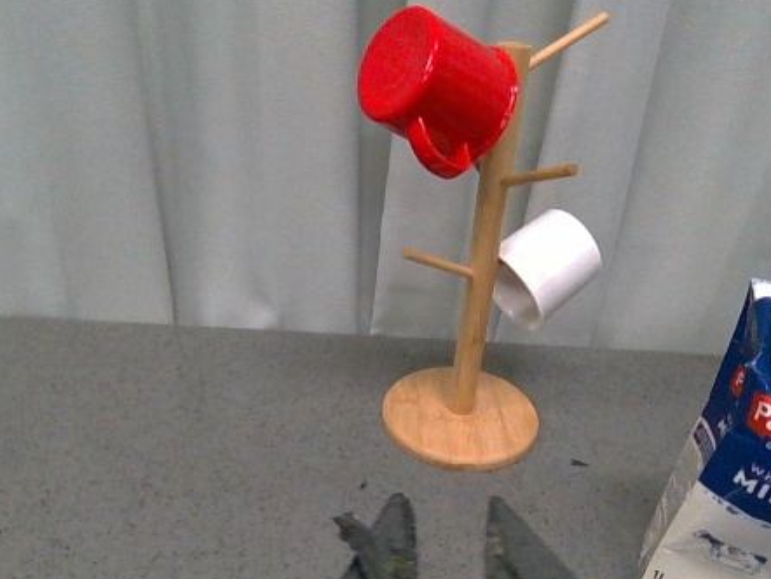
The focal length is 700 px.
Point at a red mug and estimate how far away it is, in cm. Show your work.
Location: (442, 88)
Endpoints: (371, 39), (499, 135)
Size in pixels = sqrt((499 - 371)^2 + (135 - 39)^2) = 160 px
Physical size ≈ 9.4 cm
Depth = focal length * physical size / size in pixels = 700 * 9.4 / 160 = 41.1 cm
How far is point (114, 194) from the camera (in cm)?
62.7
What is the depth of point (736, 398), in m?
0.353
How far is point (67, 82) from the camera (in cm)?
57.4
